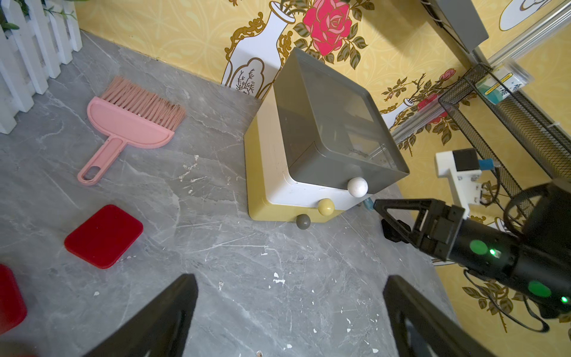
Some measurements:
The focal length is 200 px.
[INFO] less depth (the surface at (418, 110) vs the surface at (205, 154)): surface at (205, 154)
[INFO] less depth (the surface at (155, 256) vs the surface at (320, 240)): surface at (155, 256)
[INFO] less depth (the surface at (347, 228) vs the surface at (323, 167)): surface at (323, 167)
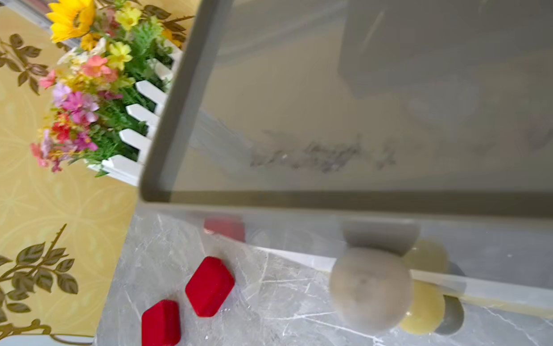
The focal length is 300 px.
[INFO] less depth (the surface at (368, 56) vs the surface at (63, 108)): surface at (368, 56)
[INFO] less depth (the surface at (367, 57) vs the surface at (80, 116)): surface at (367, 57)
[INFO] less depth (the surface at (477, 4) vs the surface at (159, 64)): surface at (477, 4)
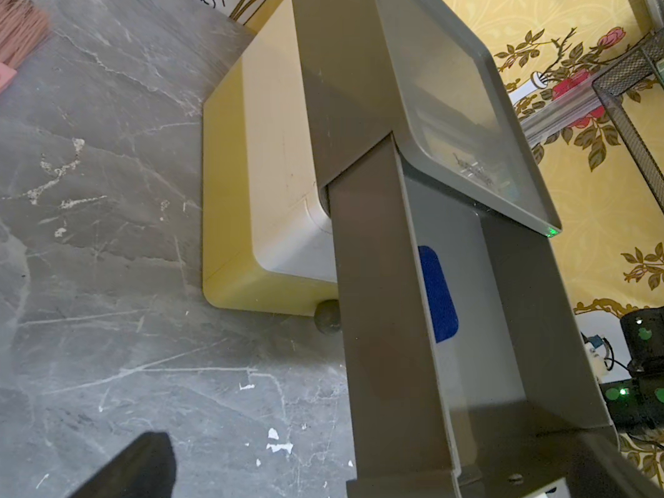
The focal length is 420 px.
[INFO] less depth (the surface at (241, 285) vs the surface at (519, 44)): surface at (241, 285)
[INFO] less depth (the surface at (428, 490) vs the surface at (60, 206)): surface at (428, 490)
